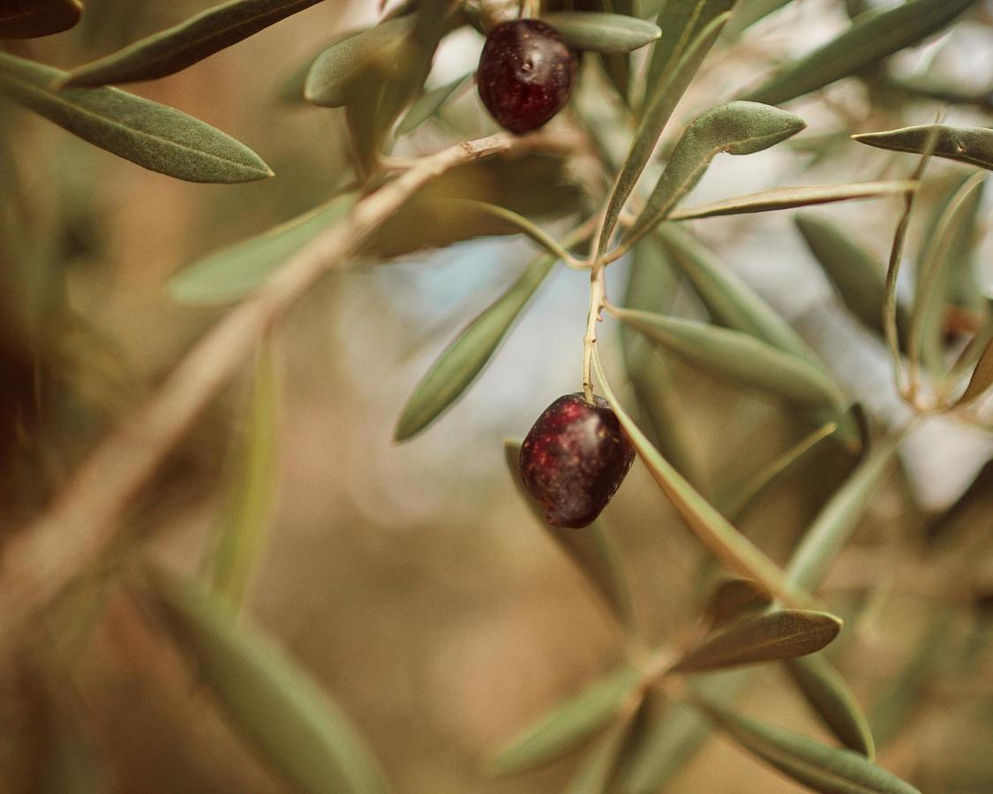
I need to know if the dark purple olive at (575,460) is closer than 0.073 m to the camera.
No
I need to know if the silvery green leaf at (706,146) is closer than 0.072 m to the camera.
No
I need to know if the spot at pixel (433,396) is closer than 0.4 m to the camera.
Yes
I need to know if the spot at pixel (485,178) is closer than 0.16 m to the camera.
No
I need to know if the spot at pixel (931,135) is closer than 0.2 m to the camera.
Yes
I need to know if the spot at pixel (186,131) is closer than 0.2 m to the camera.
Yes
